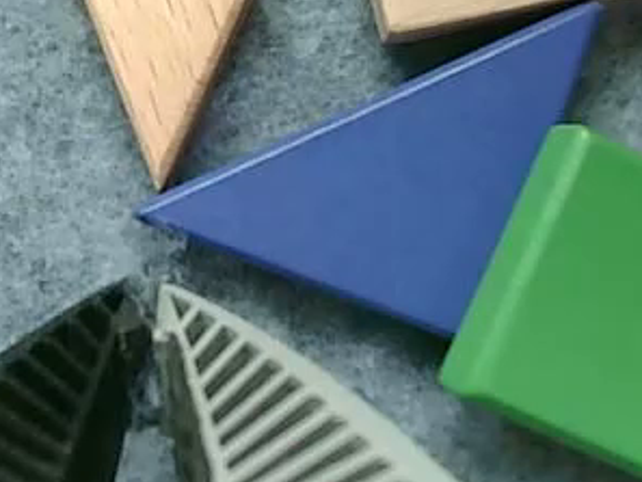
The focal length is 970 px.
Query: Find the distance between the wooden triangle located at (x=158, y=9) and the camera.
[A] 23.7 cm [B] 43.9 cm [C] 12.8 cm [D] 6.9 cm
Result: [C]
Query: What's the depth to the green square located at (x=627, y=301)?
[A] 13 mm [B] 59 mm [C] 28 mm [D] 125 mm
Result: [D]
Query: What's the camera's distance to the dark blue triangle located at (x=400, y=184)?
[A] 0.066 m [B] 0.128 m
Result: [B]
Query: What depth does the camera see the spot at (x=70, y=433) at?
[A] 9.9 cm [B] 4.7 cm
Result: [A]
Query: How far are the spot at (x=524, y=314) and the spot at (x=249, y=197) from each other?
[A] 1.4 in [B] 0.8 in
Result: [A]
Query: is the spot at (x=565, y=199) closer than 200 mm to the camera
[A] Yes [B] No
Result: [A]
